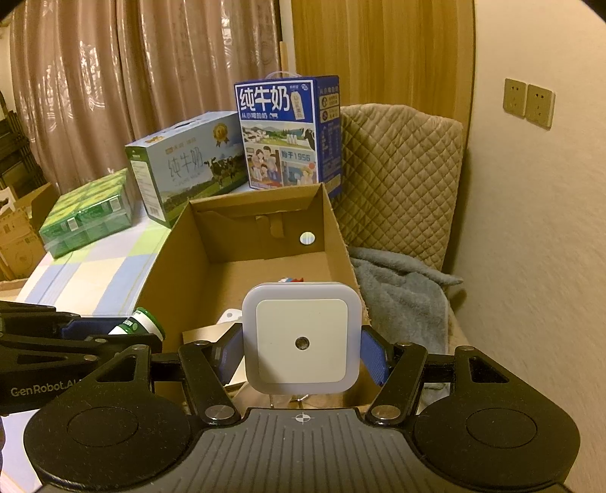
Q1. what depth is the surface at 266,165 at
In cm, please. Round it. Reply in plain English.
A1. 64 cm.

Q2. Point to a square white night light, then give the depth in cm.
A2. 300,341, 13 cm

